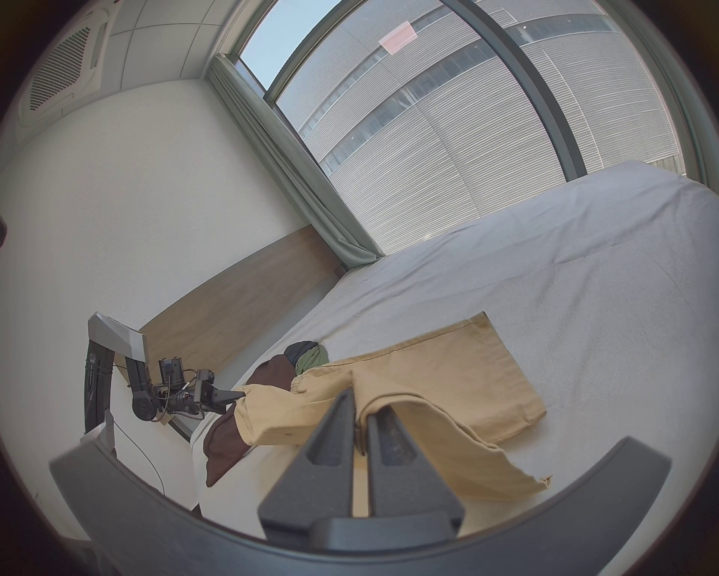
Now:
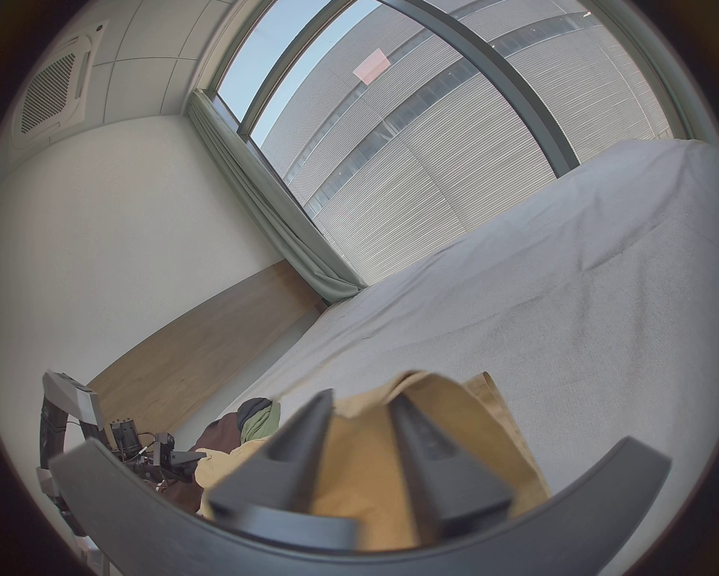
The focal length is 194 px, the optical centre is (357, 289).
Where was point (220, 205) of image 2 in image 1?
[247, 170]
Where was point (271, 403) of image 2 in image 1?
[317, 344]
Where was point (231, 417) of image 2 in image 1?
[280, 358]
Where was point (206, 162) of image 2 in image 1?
[231, 127]
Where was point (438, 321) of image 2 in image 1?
[453, 285]
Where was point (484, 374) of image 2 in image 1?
[483, 312]
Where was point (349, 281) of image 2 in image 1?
[368, 248]
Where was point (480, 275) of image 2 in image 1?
[485, 256]
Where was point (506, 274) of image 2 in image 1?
[504, 258]
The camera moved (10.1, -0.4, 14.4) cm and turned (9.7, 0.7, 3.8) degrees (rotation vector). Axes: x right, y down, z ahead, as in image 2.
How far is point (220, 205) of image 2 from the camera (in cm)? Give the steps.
In image 1: (247, 170)
Lens distortion: too large to triangulate
Estimated depth ≈ 110.9 cm
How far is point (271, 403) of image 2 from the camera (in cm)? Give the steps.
In image 1: (317, 344)
Lens distortion: too large to triangulate
Estimated depth ≈ 44.1 cm
